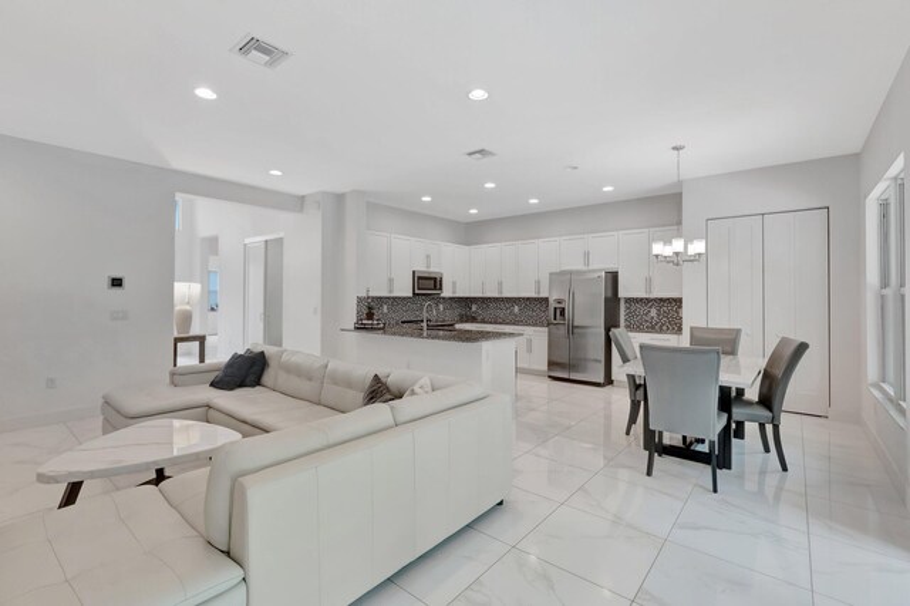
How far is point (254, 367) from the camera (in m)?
4.06
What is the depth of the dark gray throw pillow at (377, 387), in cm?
288.3
